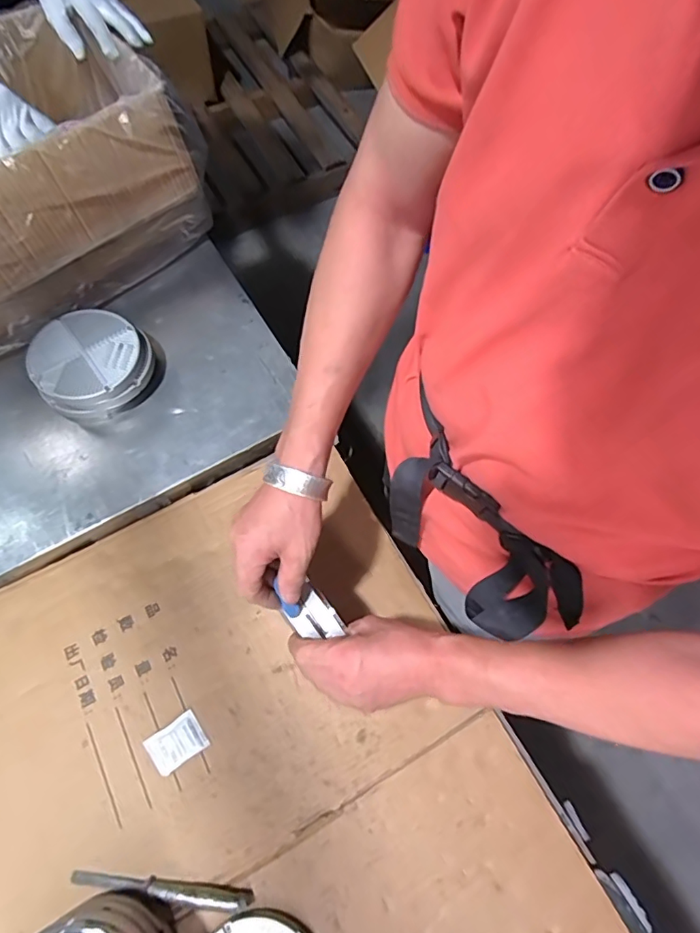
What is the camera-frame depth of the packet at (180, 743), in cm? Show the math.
Edges: (151, 762), (201, 726)
Physical size parallel to the image plane ≈ 6.7 cm
Apparent size = √((201 − 151)² + (762 − 726)²) = 62 px
Focal length ≈ 510 px
Depth = focal length × physical size / apparent size = 510 × 6.7 / 62 = 55.1 cm
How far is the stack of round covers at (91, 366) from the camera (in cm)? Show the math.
Edges: (25, 366), (157, 366)
Physical size parallel to the image plane ≈ 17.6 cm
Apparent size = 157 − 25 = 132 px
Depth = focal length × physical size / apparent size = 510 × 17.6 / 132 = 68.0 cm
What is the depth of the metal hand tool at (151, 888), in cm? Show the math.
Edges: (70, 879), (253, 902)
Physical size parallel to the image plane ≈ 18.3 cm
Apparent size = √((253 − 70)² + (902 − 879)²) = 184 px
Depth = focal length × physical size / apparent size = 510 × 18.3 / 184 = 50.7 cm
